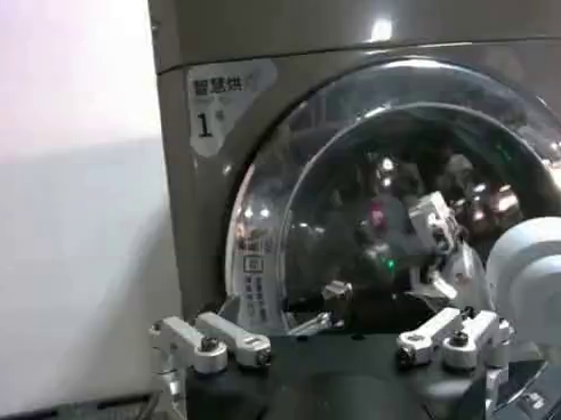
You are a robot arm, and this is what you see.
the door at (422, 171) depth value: 51.6 centimetres.
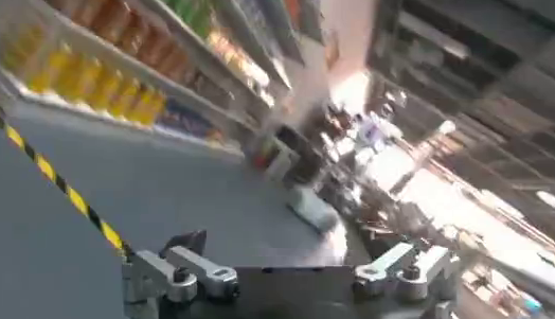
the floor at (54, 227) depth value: 97.6 centimetres.
